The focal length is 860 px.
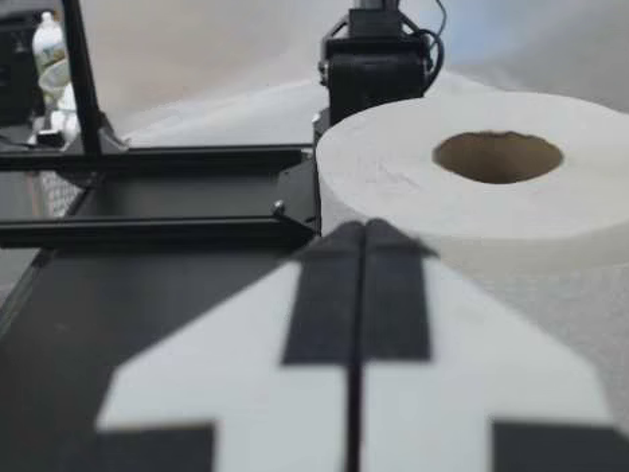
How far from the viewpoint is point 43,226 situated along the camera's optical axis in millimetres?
842

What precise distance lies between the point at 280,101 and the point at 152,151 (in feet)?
0.57

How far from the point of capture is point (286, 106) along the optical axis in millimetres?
1081

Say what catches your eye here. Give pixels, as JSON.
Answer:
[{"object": "roll", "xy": [530, 223]}]

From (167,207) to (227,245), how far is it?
0.395ft

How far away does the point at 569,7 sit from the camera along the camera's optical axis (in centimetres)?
104.3

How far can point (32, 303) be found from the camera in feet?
2.44

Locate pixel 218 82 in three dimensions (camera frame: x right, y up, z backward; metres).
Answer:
(-0.118, 0.189, -1.065)

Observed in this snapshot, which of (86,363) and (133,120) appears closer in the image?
(86,363)

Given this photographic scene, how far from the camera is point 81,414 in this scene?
60.2cm

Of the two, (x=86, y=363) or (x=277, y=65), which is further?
(x=277, y=65)

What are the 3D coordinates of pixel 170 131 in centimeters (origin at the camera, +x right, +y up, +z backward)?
(-18.0, 13.1, -108.1)

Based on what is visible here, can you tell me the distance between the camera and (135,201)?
0.93 metres

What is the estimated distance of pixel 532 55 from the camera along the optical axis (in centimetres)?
107.9

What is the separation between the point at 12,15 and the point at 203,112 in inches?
51.26

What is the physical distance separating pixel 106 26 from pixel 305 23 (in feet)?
0.76

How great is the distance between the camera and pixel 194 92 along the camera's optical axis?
1068 millimetres
